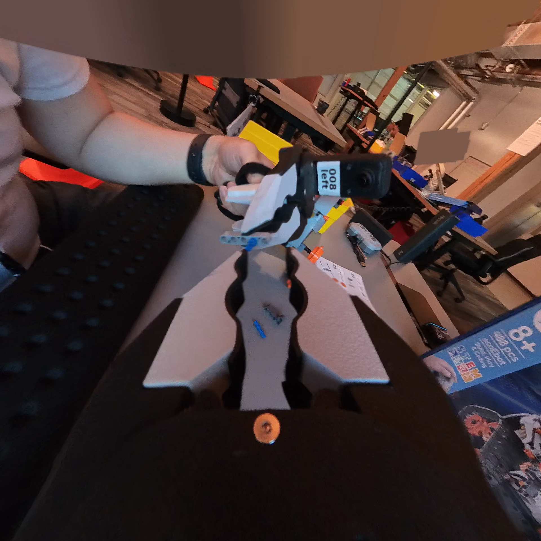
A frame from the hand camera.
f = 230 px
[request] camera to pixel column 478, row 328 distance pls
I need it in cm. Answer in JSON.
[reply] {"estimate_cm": 32.2}
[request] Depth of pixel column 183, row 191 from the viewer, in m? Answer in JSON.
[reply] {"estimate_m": 0.384}
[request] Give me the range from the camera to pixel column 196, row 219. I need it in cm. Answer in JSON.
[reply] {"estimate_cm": 38.4}
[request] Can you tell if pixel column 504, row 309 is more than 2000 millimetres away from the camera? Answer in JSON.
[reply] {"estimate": true}
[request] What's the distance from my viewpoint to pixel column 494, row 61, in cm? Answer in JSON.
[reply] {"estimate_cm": 434.6}
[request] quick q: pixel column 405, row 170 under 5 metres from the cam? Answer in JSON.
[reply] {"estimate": true}
